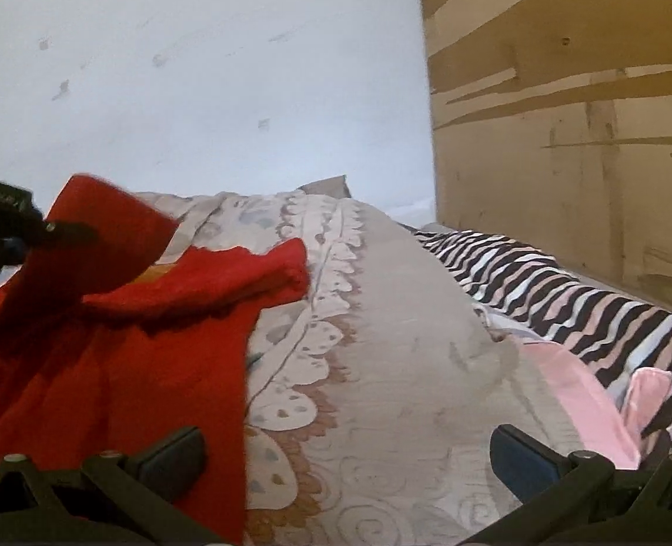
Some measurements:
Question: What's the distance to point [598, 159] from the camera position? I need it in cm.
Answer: About 68.3 cm.

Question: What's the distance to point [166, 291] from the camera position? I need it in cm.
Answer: About 40.5 cm.

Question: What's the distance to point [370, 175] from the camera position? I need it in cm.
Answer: About 156.3 cm.

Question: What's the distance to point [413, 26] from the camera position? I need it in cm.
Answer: About 146.5 cm.

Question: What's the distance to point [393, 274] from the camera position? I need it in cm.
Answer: About 49.7 cm.

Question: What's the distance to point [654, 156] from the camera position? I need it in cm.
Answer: About 53.8 cm.

